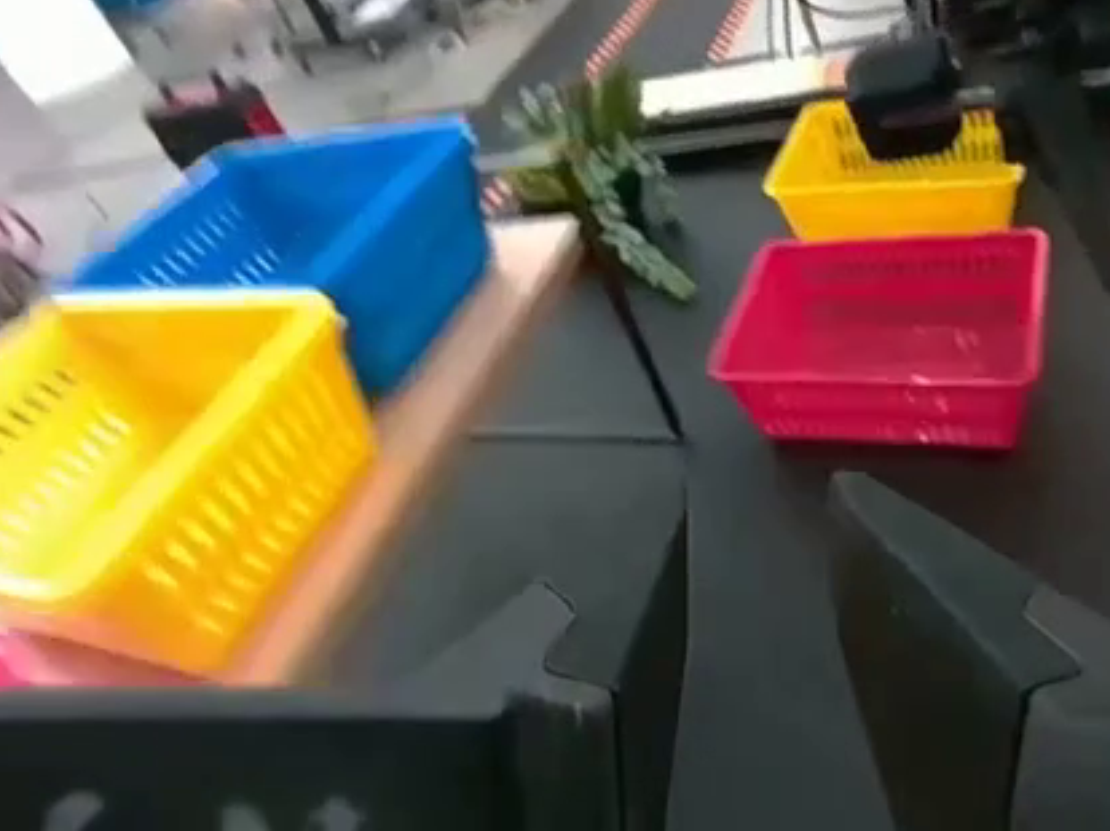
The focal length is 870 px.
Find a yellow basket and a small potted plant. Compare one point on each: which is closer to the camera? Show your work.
Yellow basket: at (103, 491), depth ≈ 33.8 cm
Small potted plant: at (580, 119), depth ≈ 63.4 cm
Compare the depths: 33.8 < 63.4
Closer: yellow basket
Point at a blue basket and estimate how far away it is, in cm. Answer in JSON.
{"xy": [384, 213], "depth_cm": 31.6}
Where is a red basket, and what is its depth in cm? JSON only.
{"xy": [878, 347], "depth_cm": 49.1}
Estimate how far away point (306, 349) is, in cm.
26.3
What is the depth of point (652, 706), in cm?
7.4
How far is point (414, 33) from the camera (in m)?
4.137
